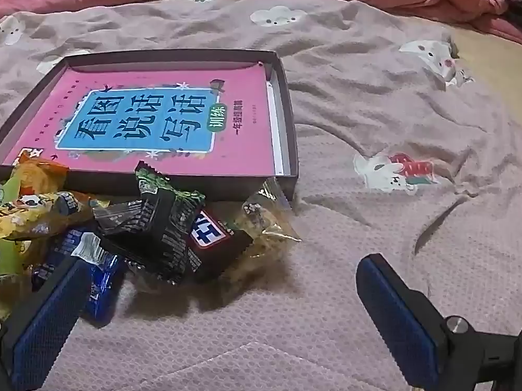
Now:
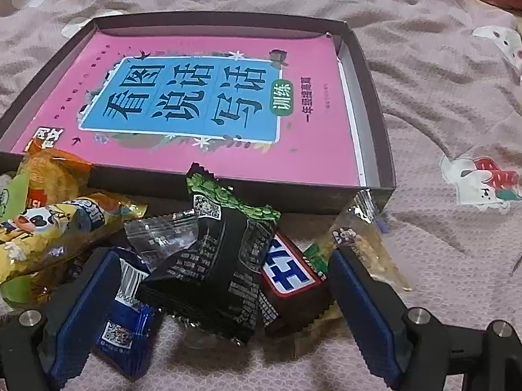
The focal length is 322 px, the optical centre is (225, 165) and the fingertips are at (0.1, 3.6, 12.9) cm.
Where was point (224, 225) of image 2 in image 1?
[159, 197]
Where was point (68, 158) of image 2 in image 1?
[50, 163]
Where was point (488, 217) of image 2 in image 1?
[395, 198]
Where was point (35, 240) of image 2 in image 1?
[30, 213]
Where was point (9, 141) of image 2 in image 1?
out of view
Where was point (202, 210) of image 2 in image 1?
[144, 188]
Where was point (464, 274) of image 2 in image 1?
[370, 242]
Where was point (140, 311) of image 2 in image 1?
[104, 269]
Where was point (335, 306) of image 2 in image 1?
[247, 258]
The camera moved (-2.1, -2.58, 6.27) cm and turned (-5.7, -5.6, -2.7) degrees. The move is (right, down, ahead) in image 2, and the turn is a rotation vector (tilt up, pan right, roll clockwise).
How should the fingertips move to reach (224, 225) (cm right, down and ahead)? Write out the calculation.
Same point in image 1: (159, 197)
Lens distortion: small
Corrected for the turn = (159, 197) rotated by (5.7, 5.6, 2.7) degrees = (191, 162)
Parallax in y = 162 - 225 = -63 px
Pixels from centre = 162 - 165 = -3 px
Depth = (focal length * move down - pixels from centre * move ahead) / parallax = (322 * (-2.58) - (-3) * 6.27) / (-63) = (-830.76 - (-18.81)) / (-63) = -811.95 / (-63) = 12.9 cm
Right of the camera = (x - centre x) * depth / focal length = (224 - 225) * 12.9 / 322 = 0.0 cm
Down from the camera = (y - centre y) * depth / focal length = (225 - 165) * 12.9 / 322 = 2.4 cm
From the fingertips = (right, down, depth) - fingertips = (0.0, 2.4, 12.9) - (0.1, 3.6, 12.9) = (-0.1, -1.2, 0.0) cm
Between the fingers? maybe
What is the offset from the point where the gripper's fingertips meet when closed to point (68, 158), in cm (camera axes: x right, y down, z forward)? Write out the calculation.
Same point in image 1: (50, 163)
Lens distortion: noticeable, but triangulation still works here
Corrected for the turn = (50, 163) rotated by (5.7, 5.6, 2.7) degrees = (89, 124)
Parallax in y = 124 - 158 = -34 px
Pixels from centre = 124 - 165 = -41 px
Depth = (focal length * move down - pixels from centre * move ahead) / parallax = (322 * (-2.58) - (-41) * 6.27) / (-34) = (-830.76 - (-257.07)) / (-34) = -573.69 / (-34) = 16.9 cm
Right of the camera ~ -9.0 cm
Down from the camera ~ -0.4 cm
From the fingertips = (right, down, depth) - fingertips = (-9.0, -0.4, 16.9) - (0.1, 3.6, 12.9) = (-9.1, -4.0, 4.0) cm
Between the fingers? no
